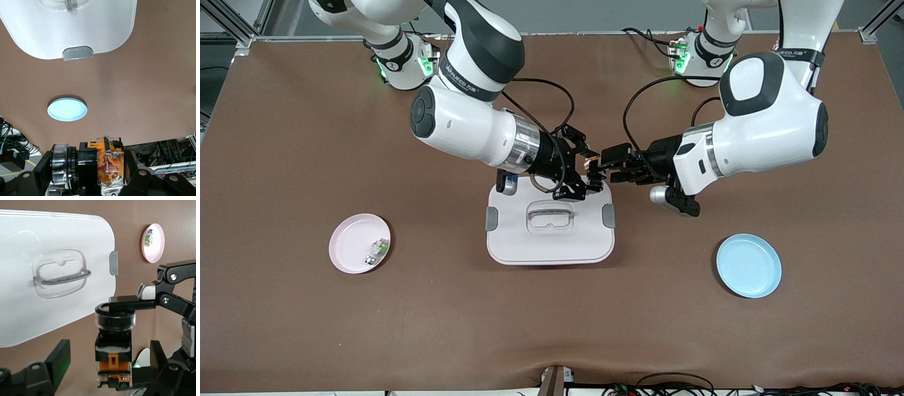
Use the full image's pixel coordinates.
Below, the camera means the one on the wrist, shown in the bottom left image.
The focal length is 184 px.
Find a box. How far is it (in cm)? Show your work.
Location: (25, 263)
Edges: (43, 211), (43, 334)
Size in pixels = 334 - 211 = 123 px
Actual size ≈ 24.1 cm
Depth = focal length · actual size / size in pixels = 184 · 24.1 / 123 = 36.1 cm
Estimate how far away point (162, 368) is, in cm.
11.2
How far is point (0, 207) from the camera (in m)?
0.41
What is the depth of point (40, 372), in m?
0.11
